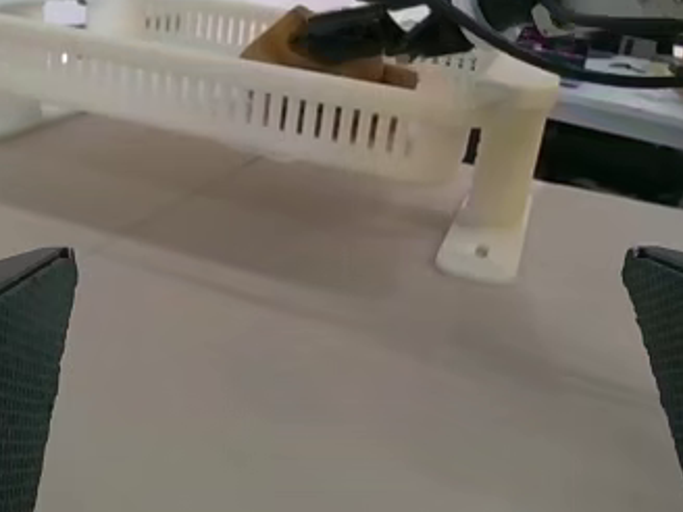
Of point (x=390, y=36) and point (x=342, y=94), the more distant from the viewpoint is point (x=390, y=36).
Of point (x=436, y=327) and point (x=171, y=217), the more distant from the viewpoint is point (x=171, y=217).
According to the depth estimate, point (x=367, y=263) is 45.1 cm from the camera.
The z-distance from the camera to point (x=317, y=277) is 42.8 cm.
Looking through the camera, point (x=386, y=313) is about 40.1 cm away.
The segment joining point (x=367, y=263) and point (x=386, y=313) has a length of 5.6 cm.
